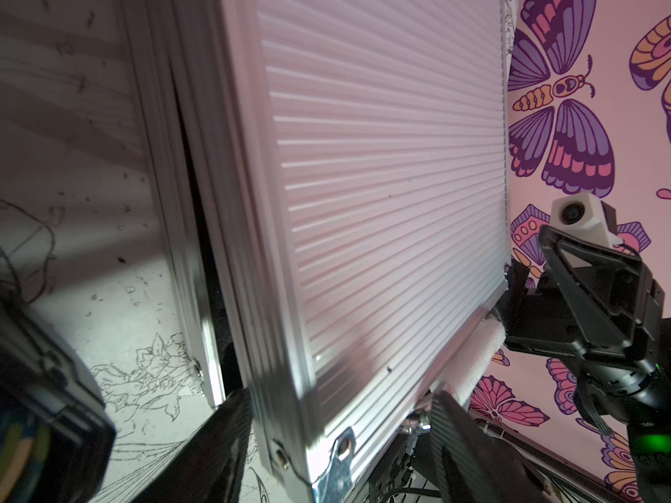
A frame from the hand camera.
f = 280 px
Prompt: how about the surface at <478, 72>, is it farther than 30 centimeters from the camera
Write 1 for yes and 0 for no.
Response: 0

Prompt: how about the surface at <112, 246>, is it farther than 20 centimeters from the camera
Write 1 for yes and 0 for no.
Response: 0

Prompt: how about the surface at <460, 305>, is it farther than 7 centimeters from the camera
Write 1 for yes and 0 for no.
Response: 1

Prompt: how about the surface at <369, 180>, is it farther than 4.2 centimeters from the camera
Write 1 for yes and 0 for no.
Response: 1

